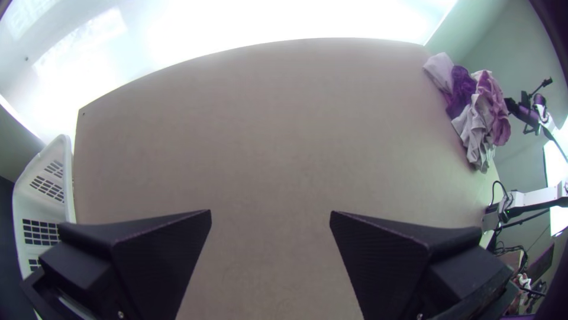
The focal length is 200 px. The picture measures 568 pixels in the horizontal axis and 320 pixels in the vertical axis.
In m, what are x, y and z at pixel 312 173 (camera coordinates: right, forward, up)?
(0.067, 0.319, -0.015)

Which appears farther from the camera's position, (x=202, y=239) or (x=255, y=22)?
(x=255, y=22)

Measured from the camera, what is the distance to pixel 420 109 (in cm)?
41.3

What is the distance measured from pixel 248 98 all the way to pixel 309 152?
14.4 cm

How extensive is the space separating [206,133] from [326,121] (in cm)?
21.2

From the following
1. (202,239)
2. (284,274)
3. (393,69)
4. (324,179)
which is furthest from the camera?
(393,69)

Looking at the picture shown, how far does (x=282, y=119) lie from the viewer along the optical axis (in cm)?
34.7

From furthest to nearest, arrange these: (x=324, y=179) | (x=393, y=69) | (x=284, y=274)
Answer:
(x=393, y=69), (x=324, y=179), (x=284, y=274)

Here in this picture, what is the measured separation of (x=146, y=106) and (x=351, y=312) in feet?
1.677

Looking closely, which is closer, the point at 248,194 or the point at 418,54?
the point at 248,194

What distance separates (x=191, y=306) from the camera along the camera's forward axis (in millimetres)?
227

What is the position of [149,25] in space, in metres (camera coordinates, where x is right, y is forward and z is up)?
(-0.299, 0.354, 0.345)

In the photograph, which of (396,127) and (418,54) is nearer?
(396,127)

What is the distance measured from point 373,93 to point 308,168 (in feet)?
0.824

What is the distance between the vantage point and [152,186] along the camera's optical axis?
0.925 feet

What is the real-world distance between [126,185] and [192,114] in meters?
0.169

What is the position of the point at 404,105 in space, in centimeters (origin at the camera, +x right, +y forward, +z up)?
(32.9, 40.6, 14.4)

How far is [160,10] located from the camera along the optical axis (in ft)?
1.088

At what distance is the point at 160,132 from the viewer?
12.40 inches

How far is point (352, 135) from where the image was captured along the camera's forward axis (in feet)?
1.159

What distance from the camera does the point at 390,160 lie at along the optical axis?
345 millimetres

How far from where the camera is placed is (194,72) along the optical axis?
1.207 ft

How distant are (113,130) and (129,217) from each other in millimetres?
176
